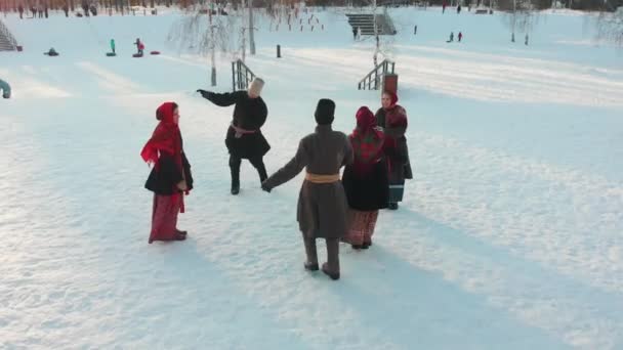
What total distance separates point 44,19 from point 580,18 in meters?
45.5

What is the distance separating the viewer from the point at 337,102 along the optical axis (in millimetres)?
13414

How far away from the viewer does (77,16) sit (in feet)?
128

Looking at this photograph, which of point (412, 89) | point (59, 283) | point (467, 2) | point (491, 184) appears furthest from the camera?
point (467, 2)

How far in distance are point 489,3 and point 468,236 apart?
60446 mm

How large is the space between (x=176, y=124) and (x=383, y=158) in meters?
1.98

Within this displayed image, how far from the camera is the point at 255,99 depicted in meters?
5.74

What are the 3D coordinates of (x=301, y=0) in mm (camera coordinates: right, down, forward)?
(-991, -17789, 49500)

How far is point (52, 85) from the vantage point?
1833cm

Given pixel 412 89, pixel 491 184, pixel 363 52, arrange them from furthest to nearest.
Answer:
pixel 363 52
pixel 412 89
pixel 491 184

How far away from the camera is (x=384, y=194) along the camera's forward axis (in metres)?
4.46

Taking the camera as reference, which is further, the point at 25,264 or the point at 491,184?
the point at 491,184

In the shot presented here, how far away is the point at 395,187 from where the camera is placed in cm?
566

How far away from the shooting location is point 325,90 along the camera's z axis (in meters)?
16.0

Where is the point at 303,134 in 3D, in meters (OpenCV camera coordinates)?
(-0.15, -0.79, 9.55)

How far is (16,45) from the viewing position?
3031 centimetres

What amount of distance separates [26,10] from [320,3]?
30868mm

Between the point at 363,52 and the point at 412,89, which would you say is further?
the point at 363,52

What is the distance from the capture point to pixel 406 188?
6633 mm

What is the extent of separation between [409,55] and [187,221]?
2513 centimetres

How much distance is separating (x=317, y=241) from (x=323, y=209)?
3.57 feet

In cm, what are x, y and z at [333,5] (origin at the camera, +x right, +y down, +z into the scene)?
(229, -1761, 5047)

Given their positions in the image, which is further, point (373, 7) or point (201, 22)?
point (201, 22)
